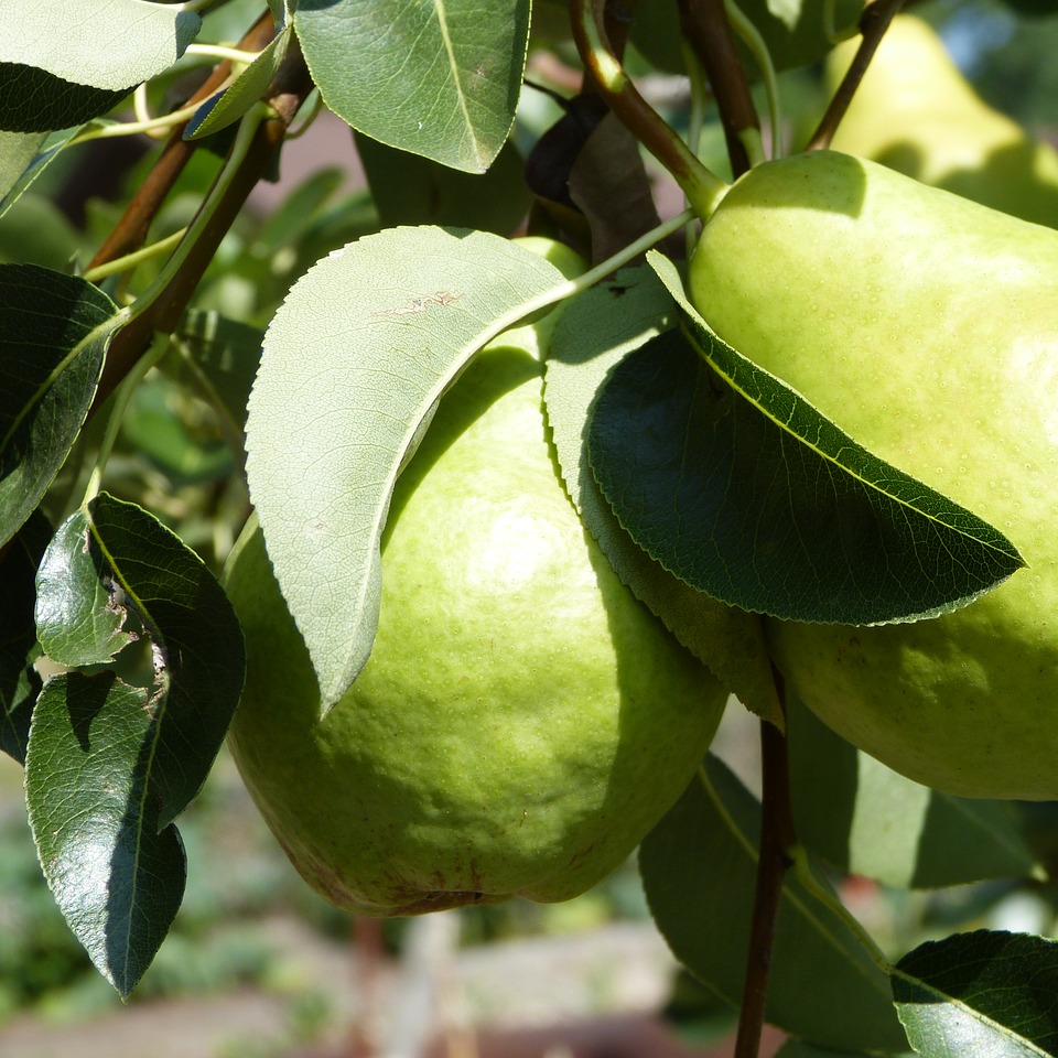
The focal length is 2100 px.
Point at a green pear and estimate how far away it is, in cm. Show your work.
Position in the image: (474, 681)
Edge pixels: (412, 913), (559, 252)
Apparent size = √((559 − 412)² + (913 − 252)²) = 677 px
True size ≈ 9.0 cm
Distance = focal length × true size ÷ apparent size = 2100 × 9.0 ÷ 677 = 27.9 cm
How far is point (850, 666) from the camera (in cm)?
27.8
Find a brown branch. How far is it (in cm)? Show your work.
Position in the image: (213, 227)
Edge pixels: (92, 413), (306, 66)
Apparent size = √((306 − 92)² + (413 − 66)²) = 408 px
True size ≈ 5.8 cm
Distance = focal length × true size ÷ apparent size = 2100 × 5.8 ÷ 408 = 29.9 cm
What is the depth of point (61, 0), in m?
0.28
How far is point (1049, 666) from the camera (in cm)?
26.7
